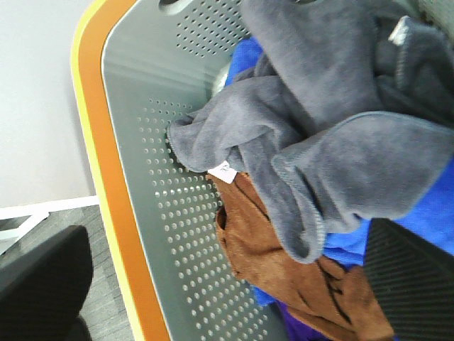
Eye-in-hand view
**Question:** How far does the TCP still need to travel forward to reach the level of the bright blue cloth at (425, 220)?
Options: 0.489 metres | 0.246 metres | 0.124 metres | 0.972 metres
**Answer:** 0.124 metres

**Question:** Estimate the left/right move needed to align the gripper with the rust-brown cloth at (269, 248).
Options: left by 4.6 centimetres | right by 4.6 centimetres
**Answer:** right by 4.6 centimetres

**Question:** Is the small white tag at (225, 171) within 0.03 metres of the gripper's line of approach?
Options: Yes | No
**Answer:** No

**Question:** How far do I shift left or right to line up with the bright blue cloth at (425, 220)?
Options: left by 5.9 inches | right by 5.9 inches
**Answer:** right by 5.9 inches

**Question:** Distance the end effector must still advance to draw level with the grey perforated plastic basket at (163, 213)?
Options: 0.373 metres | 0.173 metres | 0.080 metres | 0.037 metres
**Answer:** 0.173 metres

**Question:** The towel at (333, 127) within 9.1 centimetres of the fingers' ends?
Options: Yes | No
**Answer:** No

